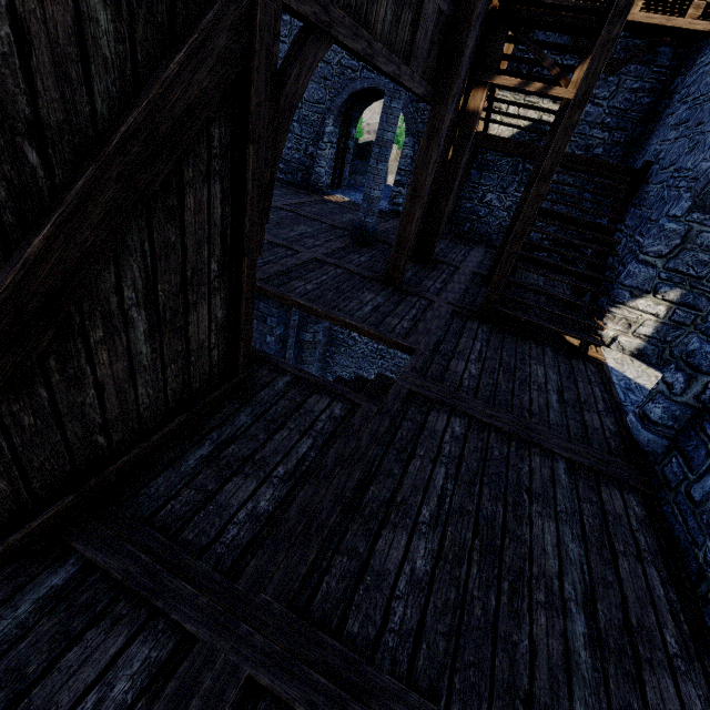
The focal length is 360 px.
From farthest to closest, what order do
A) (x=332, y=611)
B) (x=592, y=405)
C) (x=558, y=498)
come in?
(x=592, y=405)
(x=558, y=498)
(x=332, y=611)

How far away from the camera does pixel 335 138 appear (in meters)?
13.5

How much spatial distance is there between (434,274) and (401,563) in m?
6.90

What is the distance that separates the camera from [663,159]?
25.1 ft

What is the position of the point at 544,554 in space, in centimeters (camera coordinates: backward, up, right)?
(-283, -159, 151)

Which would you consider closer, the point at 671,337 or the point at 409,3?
the point at 409,3

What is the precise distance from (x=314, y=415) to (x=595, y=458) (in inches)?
123

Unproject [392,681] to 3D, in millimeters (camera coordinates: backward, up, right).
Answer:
(-1942, -1788, 203)

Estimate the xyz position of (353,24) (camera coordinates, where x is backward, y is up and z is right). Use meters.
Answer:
(-2.87, 2.67, -0.01)

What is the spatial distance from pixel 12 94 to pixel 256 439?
2562 millimetres

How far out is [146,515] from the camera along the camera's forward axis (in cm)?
243

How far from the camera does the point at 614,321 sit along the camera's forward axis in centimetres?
645

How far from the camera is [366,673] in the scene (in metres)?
1.95

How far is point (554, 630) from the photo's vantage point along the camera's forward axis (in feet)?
7.77

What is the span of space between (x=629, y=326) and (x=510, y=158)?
25.1ft

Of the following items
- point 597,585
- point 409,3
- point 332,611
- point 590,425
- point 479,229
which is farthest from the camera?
point 479,229

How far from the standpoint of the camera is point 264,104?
2322 millimetres

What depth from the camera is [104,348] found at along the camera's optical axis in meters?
2.05

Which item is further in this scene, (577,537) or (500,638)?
(577,537)

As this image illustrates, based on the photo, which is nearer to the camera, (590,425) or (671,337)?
(590,425)

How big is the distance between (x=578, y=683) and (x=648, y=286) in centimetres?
618

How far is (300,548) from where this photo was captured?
7.97 feet

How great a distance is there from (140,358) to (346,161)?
15219mm
